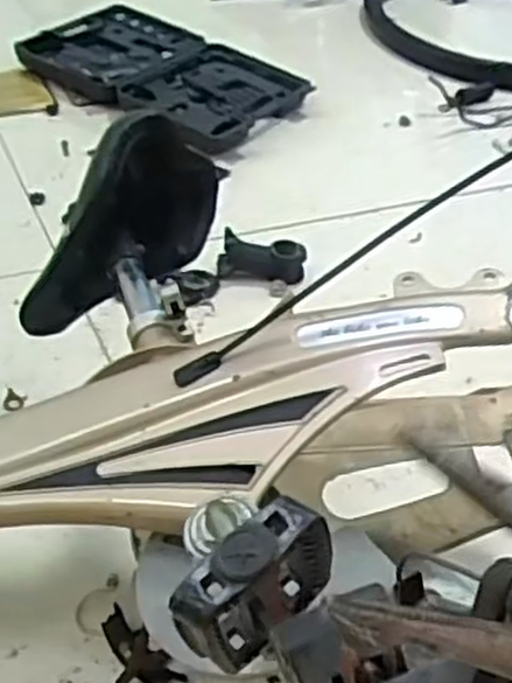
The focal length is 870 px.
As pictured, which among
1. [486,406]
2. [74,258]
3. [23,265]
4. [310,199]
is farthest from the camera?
[310,199]

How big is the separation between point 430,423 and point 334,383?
5.07 inches

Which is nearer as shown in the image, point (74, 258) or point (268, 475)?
point (268, 475)

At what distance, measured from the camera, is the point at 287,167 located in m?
1.21

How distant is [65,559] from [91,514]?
0.492 feet

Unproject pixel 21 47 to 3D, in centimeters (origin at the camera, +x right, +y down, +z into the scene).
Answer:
(-33.9, -41.7, 129.0)

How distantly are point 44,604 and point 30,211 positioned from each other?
547mm

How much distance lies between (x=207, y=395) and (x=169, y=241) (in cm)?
21.5

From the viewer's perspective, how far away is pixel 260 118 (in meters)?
1.28

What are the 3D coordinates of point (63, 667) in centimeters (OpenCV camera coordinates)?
(-14.4, 24.3, 61.7)

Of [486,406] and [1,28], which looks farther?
[1,28]

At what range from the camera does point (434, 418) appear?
639mm

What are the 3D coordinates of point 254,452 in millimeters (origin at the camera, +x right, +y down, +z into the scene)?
(-1, 70, 541)

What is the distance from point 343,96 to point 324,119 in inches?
2.23

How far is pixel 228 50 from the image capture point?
1.41m

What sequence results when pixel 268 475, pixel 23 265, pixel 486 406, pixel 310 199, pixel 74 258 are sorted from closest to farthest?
pixel 268 475
pixel 486 406
pixel 74 258
pixel 23 265
pixel 310 199

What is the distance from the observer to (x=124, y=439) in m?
0.57

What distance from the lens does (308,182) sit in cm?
118.1

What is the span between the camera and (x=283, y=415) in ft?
1.78

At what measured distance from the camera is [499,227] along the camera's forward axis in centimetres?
120.0

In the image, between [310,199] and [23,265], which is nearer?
[23,265]

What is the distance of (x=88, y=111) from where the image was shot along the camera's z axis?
125.1cm

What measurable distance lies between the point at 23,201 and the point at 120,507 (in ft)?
2.03
